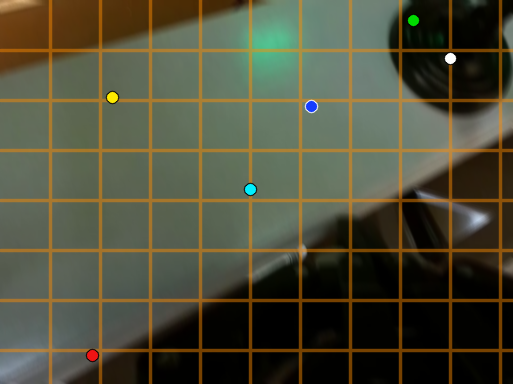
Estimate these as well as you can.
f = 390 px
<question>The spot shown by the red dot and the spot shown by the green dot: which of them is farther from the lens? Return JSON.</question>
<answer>{"estimate": "spot shown by the green dot"}</answer>
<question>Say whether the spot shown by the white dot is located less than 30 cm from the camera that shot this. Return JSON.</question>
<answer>{"estimate": true}</answer>
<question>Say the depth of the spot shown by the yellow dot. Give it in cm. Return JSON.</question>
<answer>{"estimate_cm": 17.6}</answer>
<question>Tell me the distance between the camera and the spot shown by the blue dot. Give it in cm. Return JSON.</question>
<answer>{"estimate_cm": 18.8}</answer>
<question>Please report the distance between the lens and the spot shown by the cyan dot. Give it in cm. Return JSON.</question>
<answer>{"estimate_cm": 16.8}</answer>
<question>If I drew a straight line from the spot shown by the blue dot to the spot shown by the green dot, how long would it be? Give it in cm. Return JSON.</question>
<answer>{"estimate_cm": 7.5}</answer>
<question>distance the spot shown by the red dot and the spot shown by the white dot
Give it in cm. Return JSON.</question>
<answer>{"estimate_cm": 20.8}</answer>
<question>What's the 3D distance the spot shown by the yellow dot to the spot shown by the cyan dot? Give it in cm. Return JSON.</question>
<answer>{"estimate_cm": 7.2}</answer>
